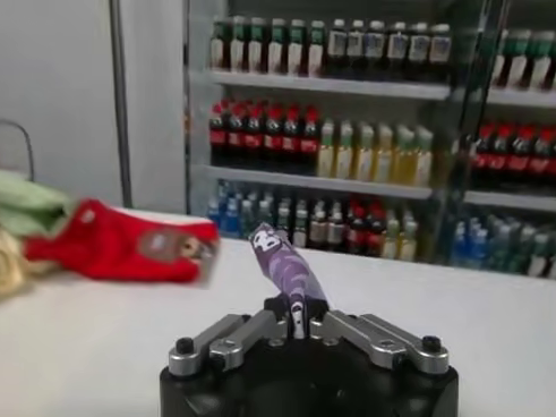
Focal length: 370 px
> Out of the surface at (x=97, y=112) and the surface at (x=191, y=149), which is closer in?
The surface at (x=191, y=149).
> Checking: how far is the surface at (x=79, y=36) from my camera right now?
2.00 meters.
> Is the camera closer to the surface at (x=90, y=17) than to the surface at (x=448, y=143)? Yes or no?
No.
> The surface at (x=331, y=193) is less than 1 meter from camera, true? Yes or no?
No.
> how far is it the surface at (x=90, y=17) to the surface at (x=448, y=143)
1.90 meters.
